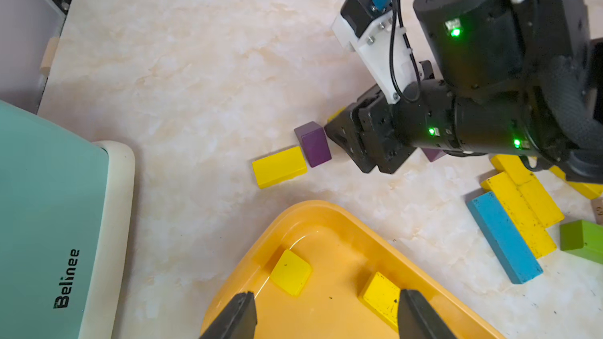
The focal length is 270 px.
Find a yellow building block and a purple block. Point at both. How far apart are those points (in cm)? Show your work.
Yellow building block: pixel (290, 275), depth ≈ 25.5 cm
Purple block: pixel (311, 134), depth ≈ 32.2 cm
Offset in the image plane ≈ 13.0 cm
Depth offset = 32.2 - 25.5 = 6.7 cm
Distance = √(offset in the image plane² + depth offset²) = √(13.0² + 6.7²) = 14.6 cm
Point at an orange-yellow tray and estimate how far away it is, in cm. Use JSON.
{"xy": [319, 328], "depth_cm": 26.3}
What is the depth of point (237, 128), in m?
0.354
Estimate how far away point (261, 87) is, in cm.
38.2
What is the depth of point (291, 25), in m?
0.433
